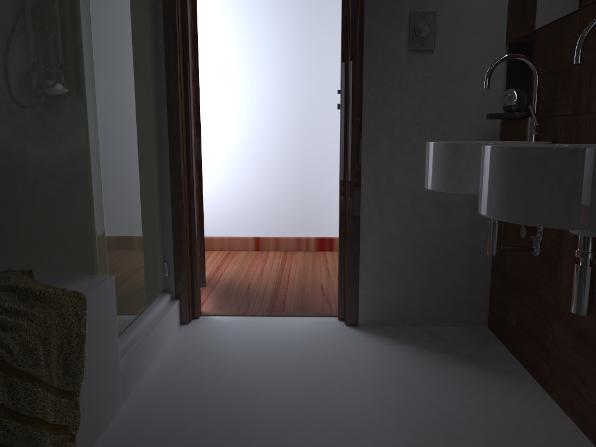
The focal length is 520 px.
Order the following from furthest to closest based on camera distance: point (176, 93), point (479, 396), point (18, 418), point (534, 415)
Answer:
point (176, 93), point (479, 396), point (534, 415), point (18, 418)

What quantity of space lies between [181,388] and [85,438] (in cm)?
44

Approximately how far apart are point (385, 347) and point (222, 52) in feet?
8.38

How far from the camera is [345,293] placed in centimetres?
244

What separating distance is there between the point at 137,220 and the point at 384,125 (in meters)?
1.13

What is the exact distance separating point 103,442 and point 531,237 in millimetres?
1572

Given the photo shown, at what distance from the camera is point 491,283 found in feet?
7.78

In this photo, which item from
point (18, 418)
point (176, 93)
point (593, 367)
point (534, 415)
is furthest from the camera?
point (176, 93)

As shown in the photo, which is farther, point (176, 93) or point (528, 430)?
point (176, 93)

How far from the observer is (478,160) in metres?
1.65

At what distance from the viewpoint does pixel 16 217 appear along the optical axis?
5.36ft

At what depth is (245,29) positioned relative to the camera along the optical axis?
3.75 metres

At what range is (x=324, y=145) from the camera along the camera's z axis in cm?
387

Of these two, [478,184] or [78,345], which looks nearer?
[78,345]

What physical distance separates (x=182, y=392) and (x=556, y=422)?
4.05 ft

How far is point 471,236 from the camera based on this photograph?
7.72 ft

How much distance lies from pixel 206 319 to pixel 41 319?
138 centimetres

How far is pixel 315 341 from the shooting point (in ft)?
7.42

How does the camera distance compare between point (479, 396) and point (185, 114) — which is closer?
point (479, 396)

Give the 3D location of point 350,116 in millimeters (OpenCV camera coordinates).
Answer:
(232, -474, 2278)

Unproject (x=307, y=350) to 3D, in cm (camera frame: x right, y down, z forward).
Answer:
(4, 53, 216)

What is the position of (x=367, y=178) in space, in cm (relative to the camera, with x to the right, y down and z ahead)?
(31, -20, 232)

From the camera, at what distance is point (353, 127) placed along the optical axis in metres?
2.29
